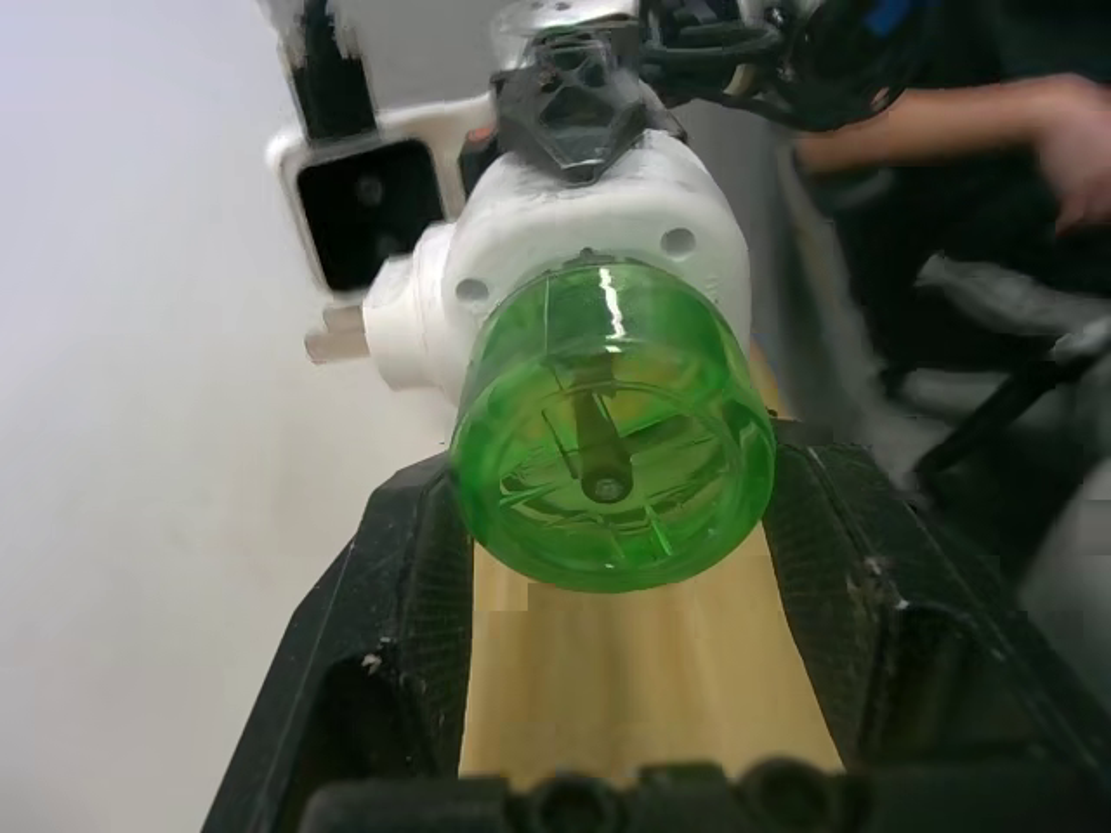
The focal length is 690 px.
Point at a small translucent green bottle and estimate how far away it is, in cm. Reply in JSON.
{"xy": [615, 443], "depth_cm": 8.8}
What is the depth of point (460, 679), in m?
0.084
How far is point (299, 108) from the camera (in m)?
0.185
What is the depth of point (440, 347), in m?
0.121
